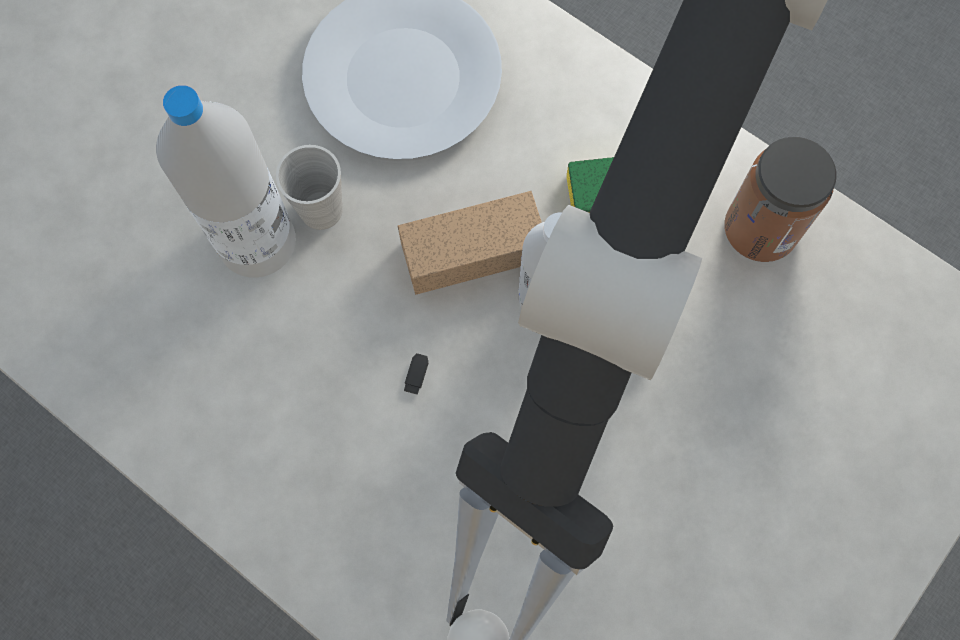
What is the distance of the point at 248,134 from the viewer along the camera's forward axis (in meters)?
0.959

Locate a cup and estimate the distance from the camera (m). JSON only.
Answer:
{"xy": [312, 183], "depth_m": 1.178}

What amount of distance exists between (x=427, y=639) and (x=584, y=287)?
0.626 meters

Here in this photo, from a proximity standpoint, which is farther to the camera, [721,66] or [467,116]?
[467,116]

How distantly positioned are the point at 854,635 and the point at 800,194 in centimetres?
44.2

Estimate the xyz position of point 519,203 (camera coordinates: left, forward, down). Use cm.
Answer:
(-4.3, 113.9, -12.6)

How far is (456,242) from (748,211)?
307 millimetres

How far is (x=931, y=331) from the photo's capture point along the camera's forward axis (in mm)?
1146

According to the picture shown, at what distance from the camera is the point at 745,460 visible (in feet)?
3.621

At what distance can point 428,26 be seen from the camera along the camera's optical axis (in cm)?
126.0

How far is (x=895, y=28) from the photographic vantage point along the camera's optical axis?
2.075m

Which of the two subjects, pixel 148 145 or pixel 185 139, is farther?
pixel 148 145

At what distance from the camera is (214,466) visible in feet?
3.623

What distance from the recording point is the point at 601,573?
1.069 meters

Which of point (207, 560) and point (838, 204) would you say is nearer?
point (838, 204)

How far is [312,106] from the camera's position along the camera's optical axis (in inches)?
47.60

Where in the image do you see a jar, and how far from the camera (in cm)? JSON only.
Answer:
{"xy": [780, 198], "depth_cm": 103.5}

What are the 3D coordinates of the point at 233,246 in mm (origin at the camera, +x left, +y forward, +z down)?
(253, 1081, -76)

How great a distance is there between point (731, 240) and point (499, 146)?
0.285m
